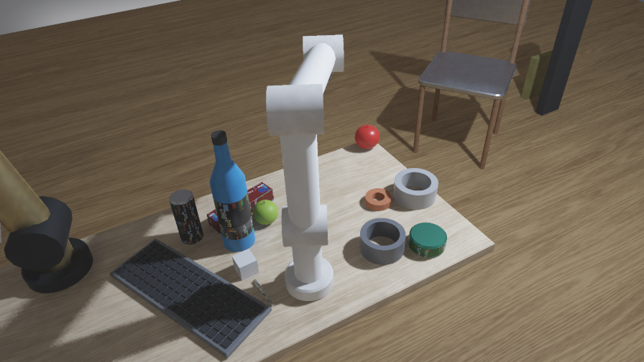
Between point (240, 159) and the can at (186, 216), the more distant from the lens is point (240, 159).
Of the bottle at (231, 197) and point (488, 200), the more distant from the viewpoint is point (488, 200).
The camera is separated from point (323, 138) by 293.0 centimeters.
